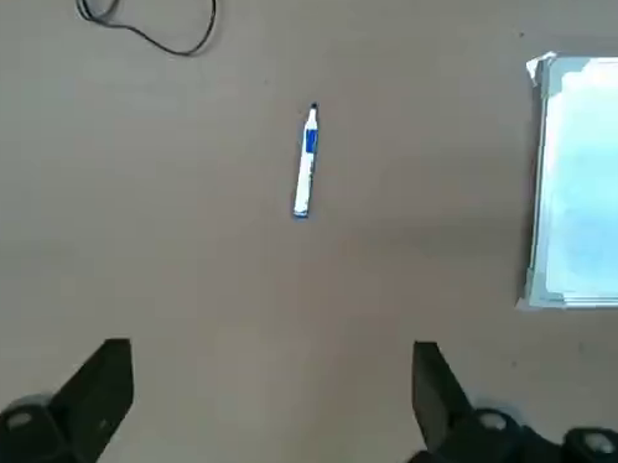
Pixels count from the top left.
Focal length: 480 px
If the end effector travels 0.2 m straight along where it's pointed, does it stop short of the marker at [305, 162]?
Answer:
Yep.
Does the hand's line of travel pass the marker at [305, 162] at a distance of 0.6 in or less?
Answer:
Nope.
